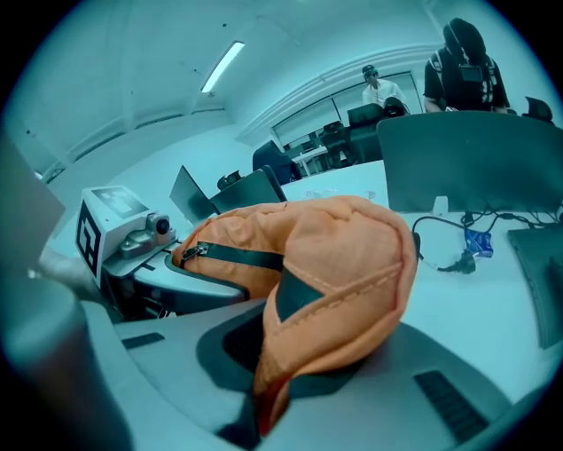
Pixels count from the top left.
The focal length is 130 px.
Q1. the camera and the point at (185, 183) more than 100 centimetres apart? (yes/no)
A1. no

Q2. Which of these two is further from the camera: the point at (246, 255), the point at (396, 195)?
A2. the point at (396, 195)

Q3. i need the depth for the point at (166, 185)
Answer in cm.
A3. 209.8 centimetres

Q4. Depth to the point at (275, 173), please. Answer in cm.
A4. 126.2 centimetres

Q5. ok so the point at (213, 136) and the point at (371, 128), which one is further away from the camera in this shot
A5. the point at (213, 136)

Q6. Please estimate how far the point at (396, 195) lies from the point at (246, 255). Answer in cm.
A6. 38.4 centimetres

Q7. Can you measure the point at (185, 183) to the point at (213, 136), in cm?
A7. 324.1 centimetres

